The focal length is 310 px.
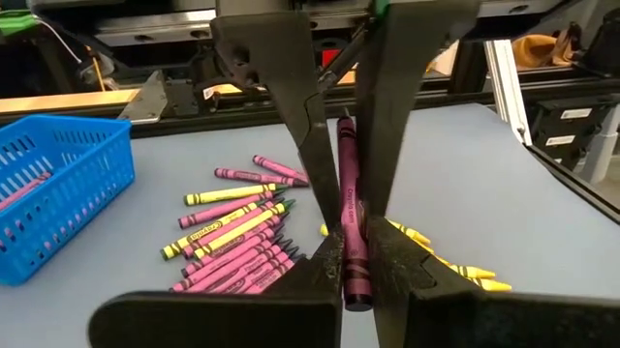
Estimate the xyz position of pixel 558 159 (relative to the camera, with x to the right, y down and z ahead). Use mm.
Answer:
(390, -27, 493)

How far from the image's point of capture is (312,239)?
9.37 inches

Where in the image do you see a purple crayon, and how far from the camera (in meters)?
(348, 194), 0.111 meters

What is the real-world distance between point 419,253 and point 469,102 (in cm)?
40.4

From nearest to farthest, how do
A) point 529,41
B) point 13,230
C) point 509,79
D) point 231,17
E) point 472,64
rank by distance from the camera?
point 231,17
point 13,230
point 509,79
point 472,64
point 529,41

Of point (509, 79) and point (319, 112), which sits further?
point (509, 79)

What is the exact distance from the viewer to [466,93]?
1.347 feet

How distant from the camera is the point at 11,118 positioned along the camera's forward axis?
0.390 metres

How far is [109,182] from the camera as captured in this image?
0.269m

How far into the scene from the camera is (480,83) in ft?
1.318

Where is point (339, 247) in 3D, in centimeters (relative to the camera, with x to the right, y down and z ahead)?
(0.7, 1.8, 7.9)

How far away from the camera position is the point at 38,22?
1.409 meters

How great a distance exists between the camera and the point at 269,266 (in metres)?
0.211

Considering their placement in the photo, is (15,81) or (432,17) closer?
(432,17)

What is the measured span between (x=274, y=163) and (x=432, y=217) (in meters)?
0.152

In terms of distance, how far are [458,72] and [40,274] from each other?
18.36 inches

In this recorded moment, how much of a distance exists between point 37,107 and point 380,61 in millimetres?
554

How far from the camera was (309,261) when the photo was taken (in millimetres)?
71
